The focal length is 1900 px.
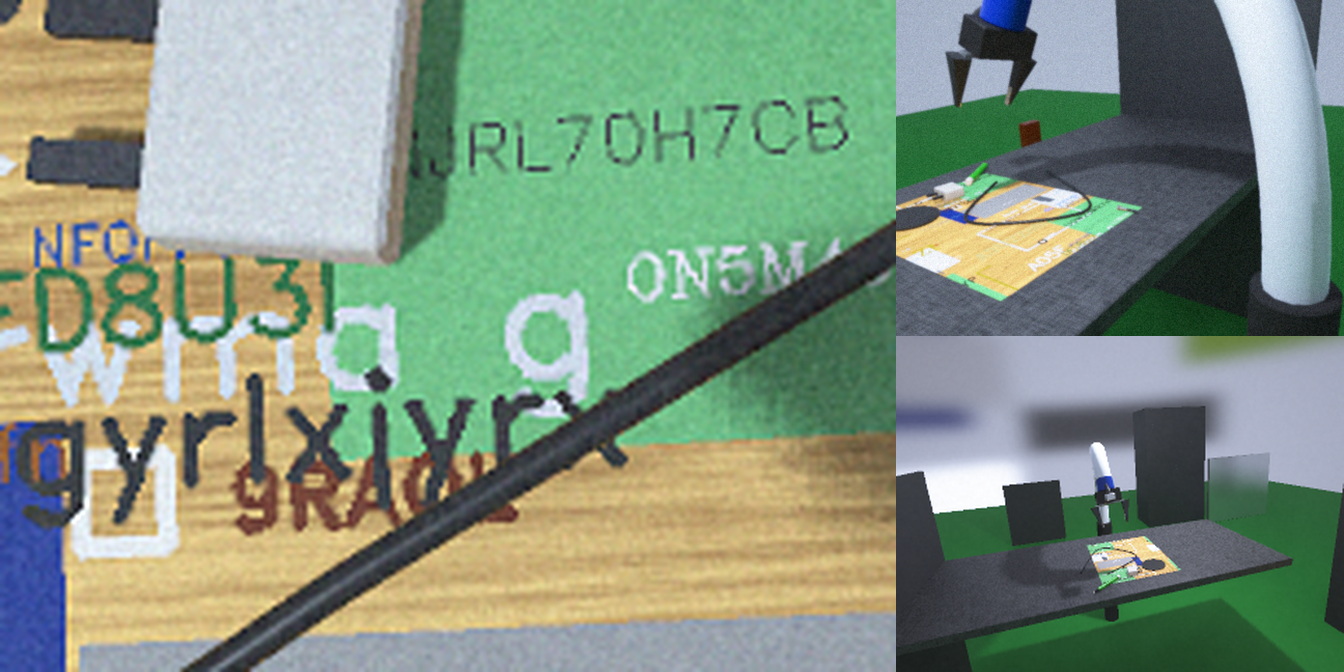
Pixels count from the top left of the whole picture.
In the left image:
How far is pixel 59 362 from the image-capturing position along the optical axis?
0.28m

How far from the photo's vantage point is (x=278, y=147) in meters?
0.26

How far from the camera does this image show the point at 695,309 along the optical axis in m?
0.27

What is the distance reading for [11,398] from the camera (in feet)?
0.92

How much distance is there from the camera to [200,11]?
0.26m

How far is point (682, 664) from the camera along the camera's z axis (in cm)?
26.6
